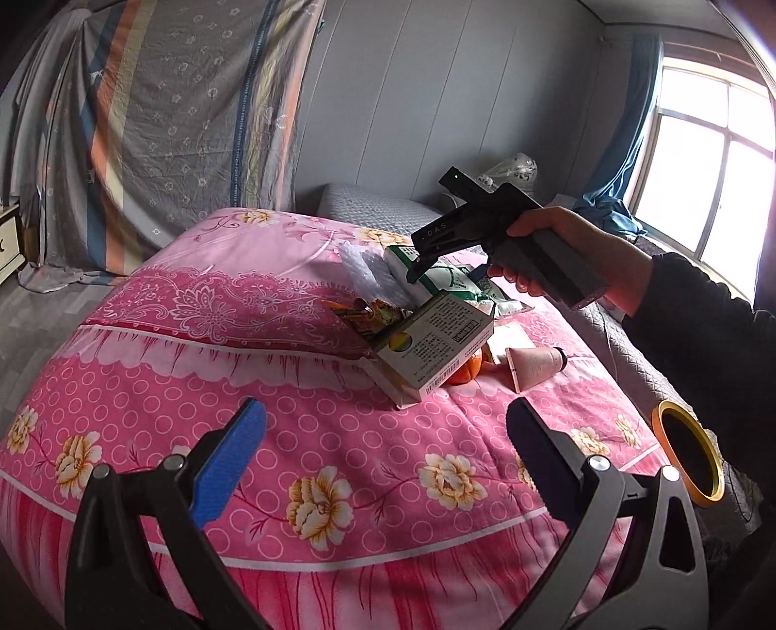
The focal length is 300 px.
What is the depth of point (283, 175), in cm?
125.0
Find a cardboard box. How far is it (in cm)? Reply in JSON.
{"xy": [437, 339], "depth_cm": 25.3}
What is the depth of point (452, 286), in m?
0.35
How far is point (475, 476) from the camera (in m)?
0.19
